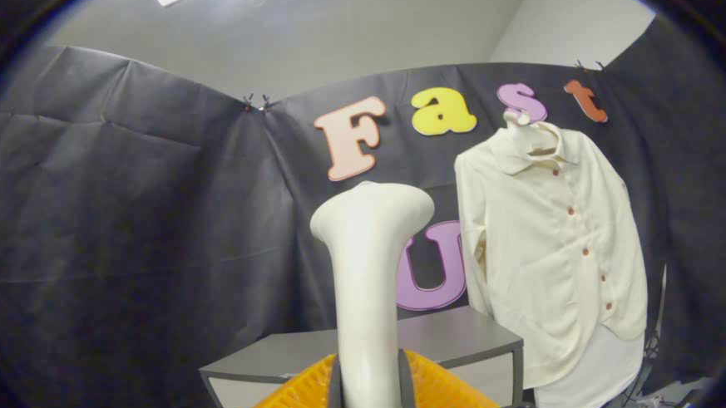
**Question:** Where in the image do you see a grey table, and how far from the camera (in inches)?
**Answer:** column 466, row 339, 13.4 inches

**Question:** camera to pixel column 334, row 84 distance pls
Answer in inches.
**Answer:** 41.7 inches.

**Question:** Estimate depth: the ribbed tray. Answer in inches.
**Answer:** I can't tell, because I don't see any ribbed tray.

